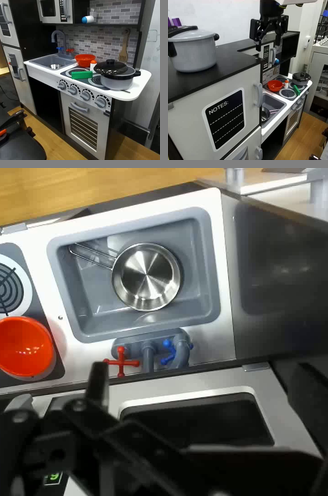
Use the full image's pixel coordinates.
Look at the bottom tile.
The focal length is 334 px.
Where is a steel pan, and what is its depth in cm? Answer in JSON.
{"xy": [146, 278], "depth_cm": 58.5}
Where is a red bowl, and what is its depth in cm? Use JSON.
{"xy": [20, 346], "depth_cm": 57.9}
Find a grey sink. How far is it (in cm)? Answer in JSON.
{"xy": [212, 266], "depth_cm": 51.8}
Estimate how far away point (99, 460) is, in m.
0.099
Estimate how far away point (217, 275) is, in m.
0.527
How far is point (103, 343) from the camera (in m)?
0.585
